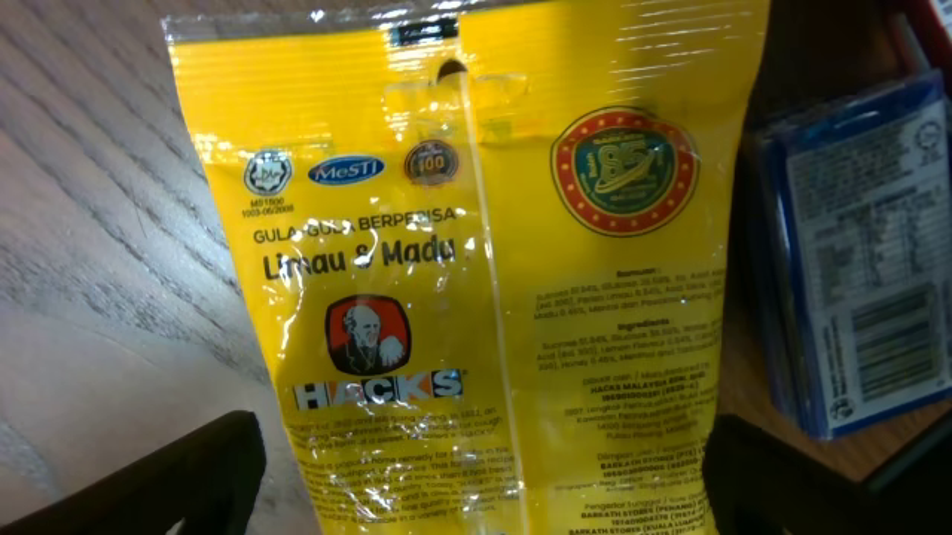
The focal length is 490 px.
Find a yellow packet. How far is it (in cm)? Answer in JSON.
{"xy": [467, 158], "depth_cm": 8.9}
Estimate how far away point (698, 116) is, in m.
0.089
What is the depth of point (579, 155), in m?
0.089
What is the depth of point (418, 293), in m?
0.091
